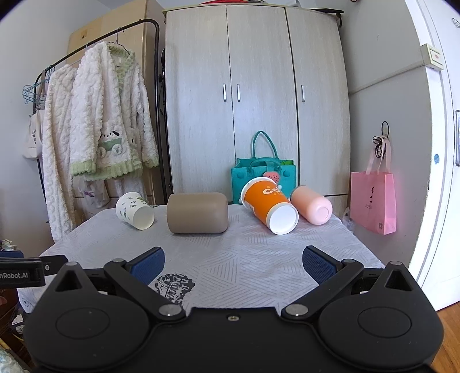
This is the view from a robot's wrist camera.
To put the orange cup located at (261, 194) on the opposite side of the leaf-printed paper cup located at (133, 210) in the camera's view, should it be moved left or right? Left.
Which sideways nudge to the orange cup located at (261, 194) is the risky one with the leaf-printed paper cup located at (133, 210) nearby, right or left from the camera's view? Left.
